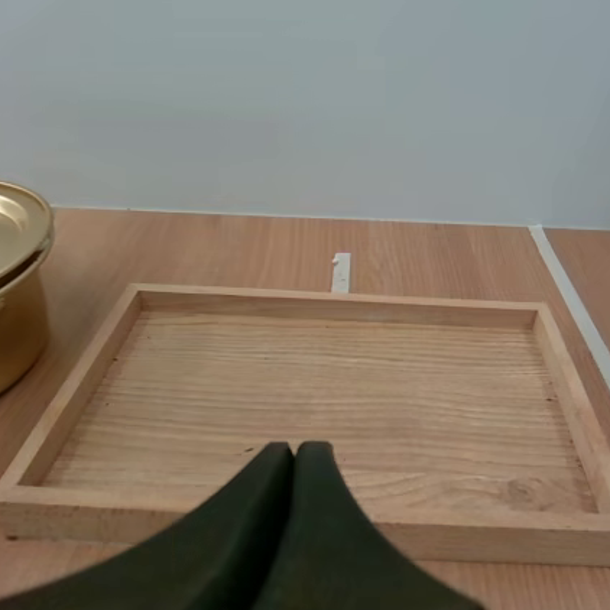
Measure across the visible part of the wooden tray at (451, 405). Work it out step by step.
True size ≈ 25.9 cm
Opposite edges: (47, 409), (602, 437)
Apparent size = √((602 - 47)² + (437 - 409)²) = 556 px
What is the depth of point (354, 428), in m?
0.280
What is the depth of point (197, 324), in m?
0.342
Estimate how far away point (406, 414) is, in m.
0.290
